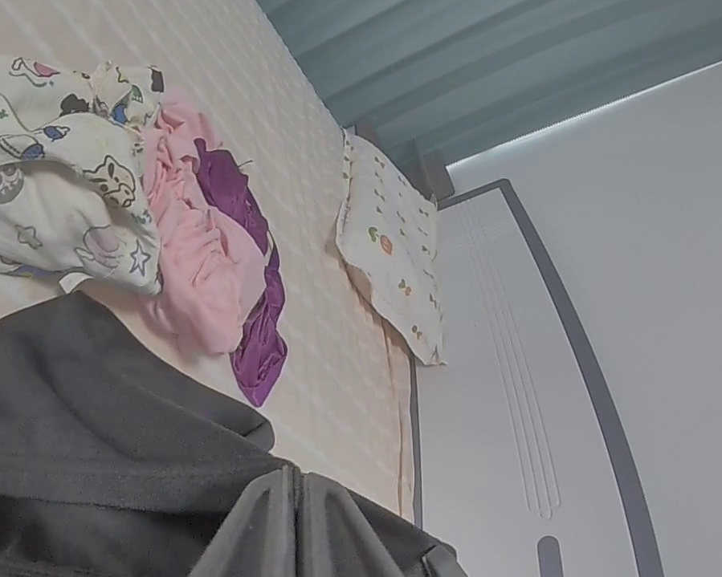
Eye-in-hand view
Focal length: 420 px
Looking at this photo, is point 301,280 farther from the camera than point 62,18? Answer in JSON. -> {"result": true}
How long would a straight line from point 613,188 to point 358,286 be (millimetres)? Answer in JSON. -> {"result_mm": 928}
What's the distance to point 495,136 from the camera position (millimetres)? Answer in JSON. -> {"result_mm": 1730}
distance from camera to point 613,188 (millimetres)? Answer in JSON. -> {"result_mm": 1240}
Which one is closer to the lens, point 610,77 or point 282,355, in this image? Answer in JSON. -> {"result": "point 282,355"}
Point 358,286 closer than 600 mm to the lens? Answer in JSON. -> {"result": false}
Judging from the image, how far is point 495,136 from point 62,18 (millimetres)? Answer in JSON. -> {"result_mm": 1698}
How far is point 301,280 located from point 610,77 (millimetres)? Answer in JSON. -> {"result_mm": 1636}
